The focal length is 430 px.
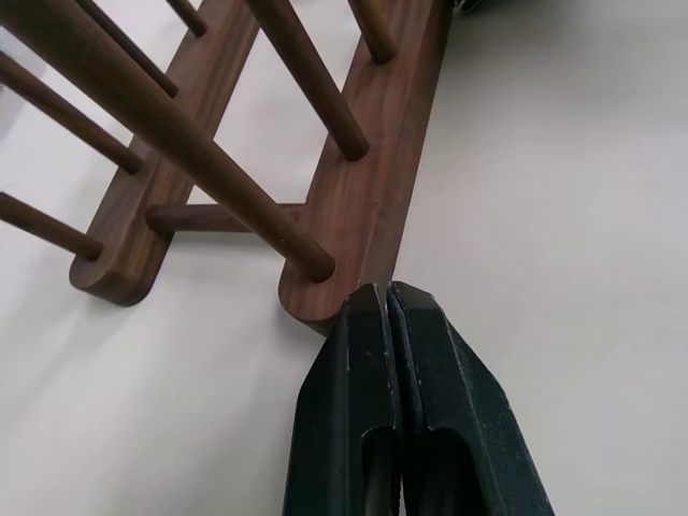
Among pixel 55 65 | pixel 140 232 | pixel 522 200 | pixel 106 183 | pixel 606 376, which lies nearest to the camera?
pixel 55 65

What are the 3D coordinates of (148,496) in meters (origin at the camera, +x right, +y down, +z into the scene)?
(-0.052, 0.062, 0.111)

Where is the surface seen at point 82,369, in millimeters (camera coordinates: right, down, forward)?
(-90, 36, 144)

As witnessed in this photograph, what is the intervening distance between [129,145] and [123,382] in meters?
0.12

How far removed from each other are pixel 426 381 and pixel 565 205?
64 millimetres

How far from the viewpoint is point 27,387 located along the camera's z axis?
0.15 meters

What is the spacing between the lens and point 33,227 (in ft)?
0.48

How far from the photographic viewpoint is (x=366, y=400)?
0.196 ft

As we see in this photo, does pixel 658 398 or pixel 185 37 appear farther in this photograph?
pixel 185 37

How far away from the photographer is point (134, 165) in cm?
18.3

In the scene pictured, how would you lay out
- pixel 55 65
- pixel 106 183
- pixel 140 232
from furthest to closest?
pixel 106 183, pixel 140 232, pixel 55 65

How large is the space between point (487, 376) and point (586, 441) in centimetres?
3.1

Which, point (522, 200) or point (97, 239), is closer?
point (522, 200)

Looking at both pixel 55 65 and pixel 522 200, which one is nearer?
pixel 55 65

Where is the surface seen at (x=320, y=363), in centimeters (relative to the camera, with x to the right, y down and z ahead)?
(-0.4, 1.6, 6.9)

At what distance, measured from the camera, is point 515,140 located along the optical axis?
0.11 meters

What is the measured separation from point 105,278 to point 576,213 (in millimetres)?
143

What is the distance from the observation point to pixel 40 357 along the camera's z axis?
0.16 metres

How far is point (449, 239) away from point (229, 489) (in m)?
0.08

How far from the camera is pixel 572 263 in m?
0.09

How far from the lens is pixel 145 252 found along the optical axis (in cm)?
15.0

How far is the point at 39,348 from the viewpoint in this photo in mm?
159
